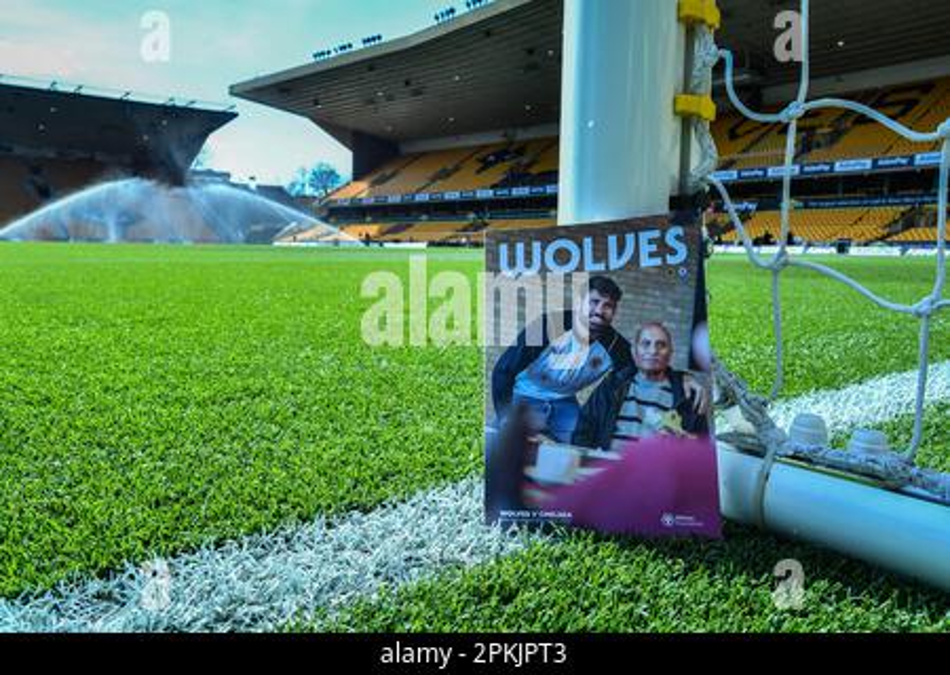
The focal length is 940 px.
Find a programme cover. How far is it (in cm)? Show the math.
Location: (602, 378)
Edges: (590, 226), (611, 530)
Size in the image = √((611 − 590)² + (530 − 226)²) = 305 px
Real size ≈ 23.5 cm
Depth = focal length × real size / size in the image = 940 × 23.5 / 305 = 72.4 cm
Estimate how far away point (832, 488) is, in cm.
68.6
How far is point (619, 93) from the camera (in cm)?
74.2
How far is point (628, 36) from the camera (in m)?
0.74
